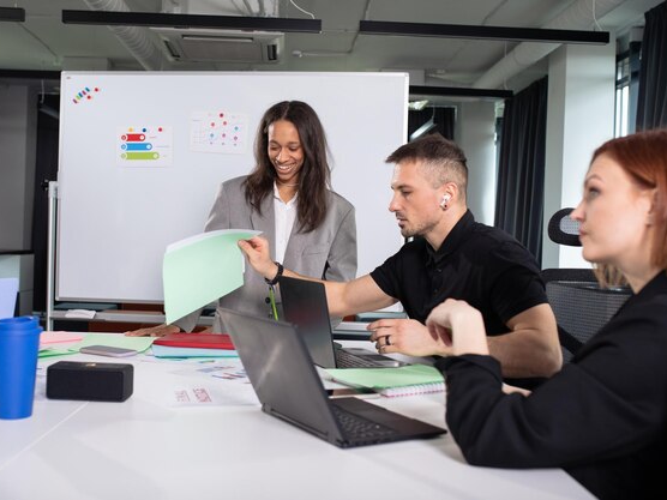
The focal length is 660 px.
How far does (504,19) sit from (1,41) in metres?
4.78

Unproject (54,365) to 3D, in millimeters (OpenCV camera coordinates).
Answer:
(-552, 228, 1311)

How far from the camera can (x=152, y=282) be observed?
335cm

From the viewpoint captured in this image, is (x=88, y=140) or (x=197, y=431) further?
(x=88, y=140)

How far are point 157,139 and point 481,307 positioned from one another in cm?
213

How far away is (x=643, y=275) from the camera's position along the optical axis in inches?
40.7

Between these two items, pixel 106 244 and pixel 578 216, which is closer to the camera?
pixel 578 216

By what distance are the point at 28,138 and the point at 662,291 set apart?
8.40 metres

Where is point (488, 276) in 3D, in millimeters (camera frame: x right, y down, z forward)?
(416, 71, 1782)

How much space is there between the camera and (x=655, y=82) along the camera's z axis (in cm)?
496

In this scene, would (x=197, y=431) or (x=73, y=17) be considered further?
(x=73, y=17)

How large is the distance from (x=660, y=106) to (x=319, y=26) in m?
2.83

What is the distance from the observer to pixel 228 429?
1106 mm

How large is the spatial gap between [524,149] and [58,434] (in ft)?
22.9

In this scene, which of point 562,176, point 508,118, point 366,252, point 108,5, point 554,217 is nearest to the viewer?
point 554,217

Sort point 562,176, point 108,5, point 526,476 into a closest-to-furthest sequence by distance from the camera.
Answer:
point 526,476 < point 108,5 < point 562,176

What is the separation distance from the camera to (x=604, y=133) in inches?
233

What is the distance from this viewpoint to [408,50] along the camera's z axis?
6775mm

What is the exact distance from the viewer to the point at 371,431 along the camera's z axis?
3.51ft

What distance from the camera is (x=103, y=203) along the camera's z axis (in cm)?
336

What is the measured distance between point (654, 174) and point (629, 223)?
8cm

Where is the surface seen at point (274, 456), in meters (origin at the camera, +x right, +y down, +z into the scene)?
(-0.09, 0.30, 0.97)

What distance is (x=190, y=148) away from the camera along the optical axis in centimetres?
333
